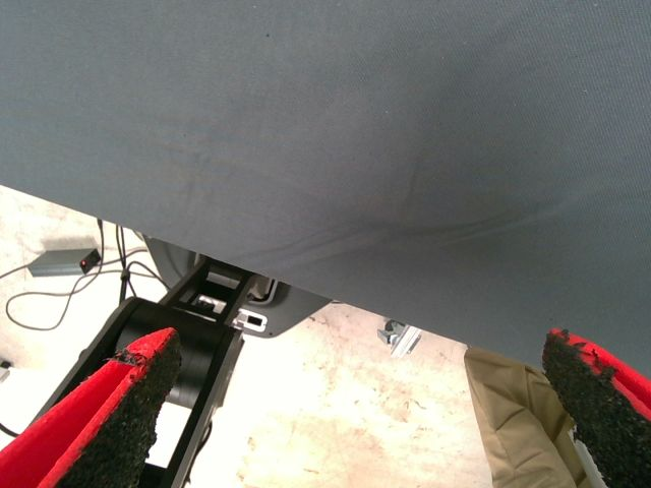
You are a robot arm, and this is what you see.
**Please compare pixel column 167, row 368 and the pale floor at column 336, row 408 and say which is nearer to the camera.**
pixel column 167, row 368

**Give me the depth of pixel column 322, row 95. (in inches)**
roughly 7.7 inches

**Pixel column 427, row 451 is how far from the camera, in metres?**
roughly 1.712 metres

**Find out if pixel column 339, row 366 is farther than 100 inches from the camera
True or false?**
false

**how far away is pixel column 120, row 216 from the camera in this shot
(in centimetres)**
roughly 23.9 centimetres

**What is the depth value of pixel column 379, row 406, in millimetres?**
roughly 1580 millimetres

